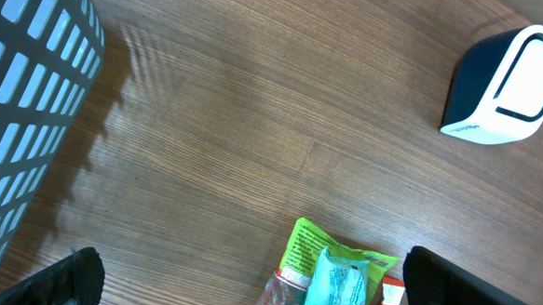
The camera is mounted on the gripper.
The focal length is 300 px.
Q: Which way, right or left in the camera's view, would the white barcode scanner move if kicked on the side turned away from the green packet at pixel column 308, row 239?
A: Left
Q: Which of the white barcode scanner or the green packet at pixel column 308, row 239 sits with a smaller gap to the image's lower border?
A: The green packet
Q: To slide the green packet at pixel column 308, row 239 until it touches the white barcode scanner, which way, left or right, must the green packet at pixel column 308, row 239 be pushed as seen in the image?
A: Right
Q: If you rotated this photo by 180 degrees, would the green packet at pixel column 308, row 239 be the higher of the two, compared with the white barcode scanner?
A: Yes
